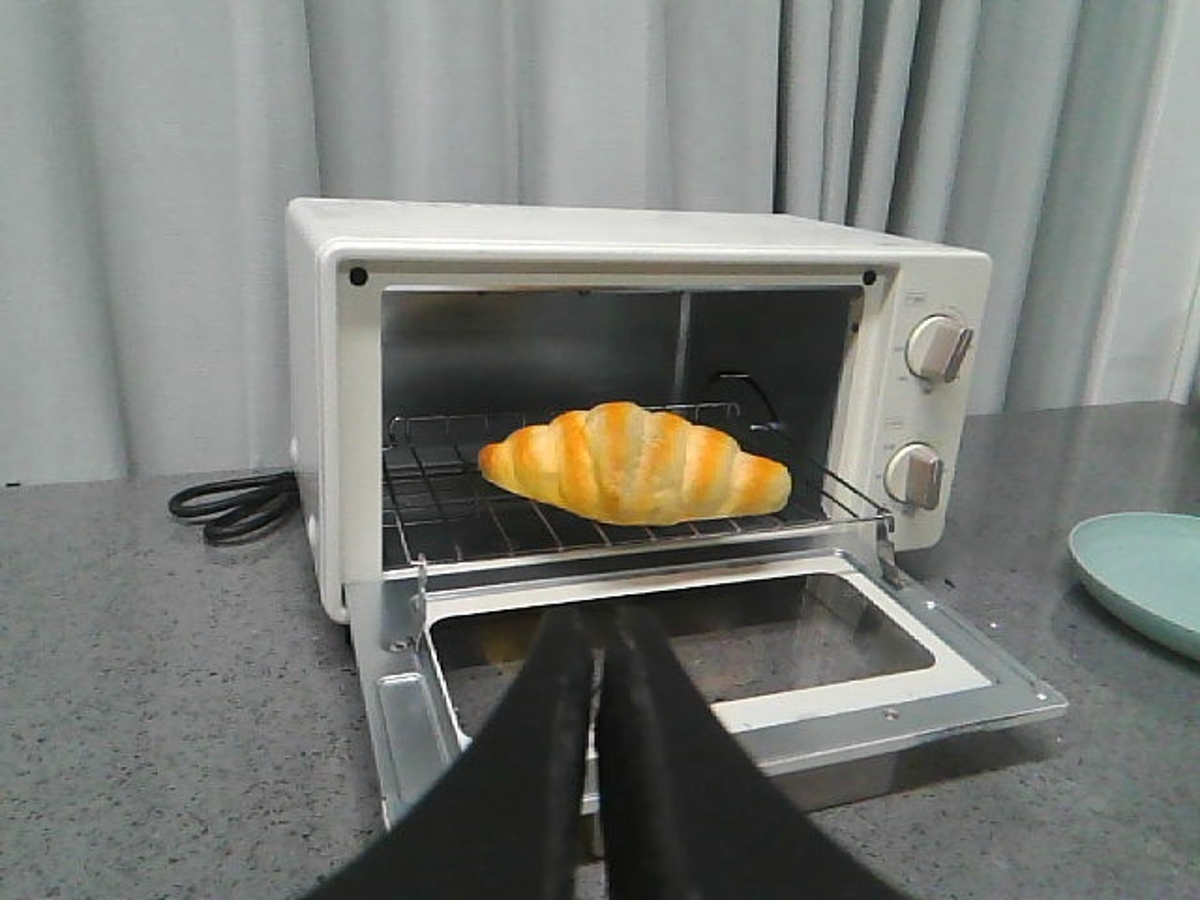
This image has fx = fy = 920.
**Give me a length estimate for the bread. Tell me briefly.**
14.2 centimeters or so.

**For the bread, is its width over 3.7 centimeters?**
Yes.

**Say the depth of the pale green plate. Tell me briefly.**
It's roughly 59.1 centimeters from the lens.

